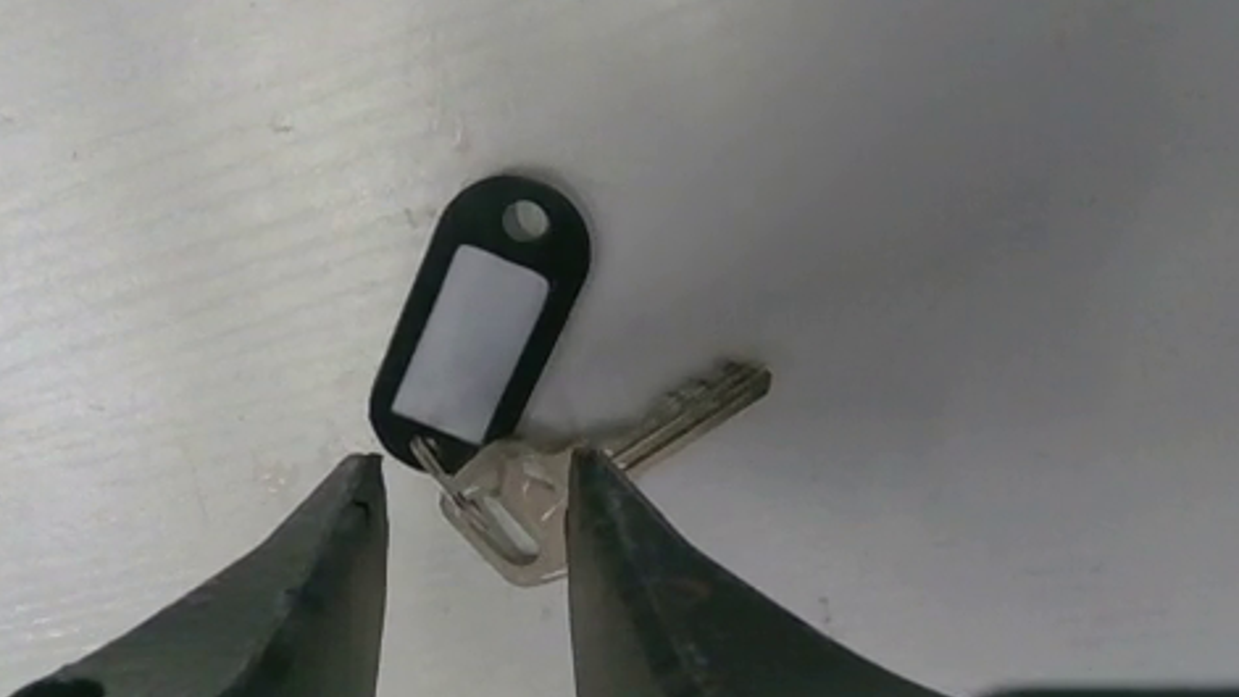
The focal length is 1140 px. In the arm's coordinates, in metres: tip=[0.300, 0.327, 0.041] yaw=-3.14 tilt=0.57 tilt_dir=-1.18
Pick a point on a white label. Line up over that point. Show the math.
White label: pixel (477, 337)
Where the gripper would land: (509, 413)
Offset right in the image ≈ -0.005 m
Offset up in the image ≈ 0.011 m
Image right, in the arm's axes = (cos(yaw), sin(yaw)) = (cos(-3.14), sin(-3.14)) = (-1.000, -0.002)
Image up, in the arm's axes = (-sin(yaw), cos(yaw)) = (0.002, -1.000)
Move = offset right × image right + offset up × image up = -0.005 × (-1.000, -0.002) + 0.011 × (0.002, -1.000) = (0.005, -0.011) m
New position = tip + move = (0.300, 0.327) + (0.005, -0.011) = (0.305, 0.316) m
Length of the move = √(0.005² + (-0.011)²) = 0.012 m
Lined up to begin with (within 0.02 m)? 0.012 < 0.02, so yes
